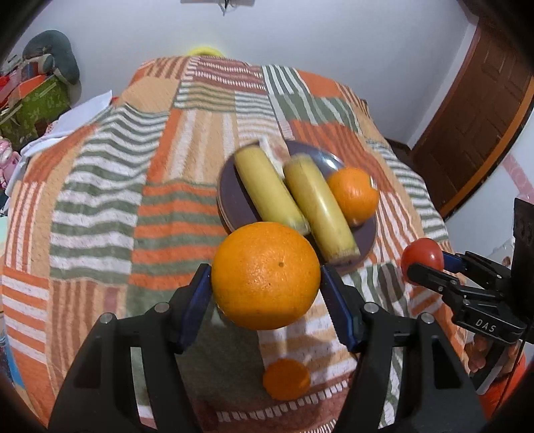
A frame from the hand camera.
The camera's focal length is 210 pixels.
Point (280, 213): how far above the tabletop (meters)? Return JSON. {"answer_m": 0.03}
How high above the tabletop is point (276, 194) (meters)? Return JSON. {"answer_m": 0.03}
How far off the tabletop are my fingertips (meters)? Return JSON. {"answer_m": 0.05}
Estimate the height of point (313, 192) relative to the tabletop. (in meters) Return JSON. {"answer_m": 0.04}
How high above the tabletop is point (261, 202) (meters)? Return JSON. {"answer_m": 0.02}
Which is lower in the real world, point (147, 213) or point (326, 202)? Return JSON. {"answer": "point (147, 213)"}
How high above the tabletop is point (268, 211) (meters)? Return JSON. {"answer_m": 0.02}
